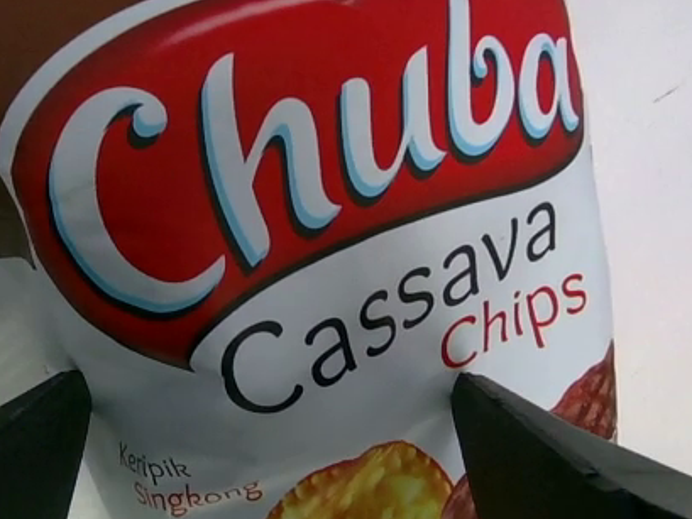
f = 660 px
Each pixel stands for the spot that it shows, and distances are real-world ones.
point (498, 98) / point (41, 364) distance:
12.6 cm
distance between point (254, 342) and point (545, 44):
8.4 cm
point (498, 98) camera range:
13.3 cm
measured distance point (308, 51) to point (70, 291):
5.6 cm
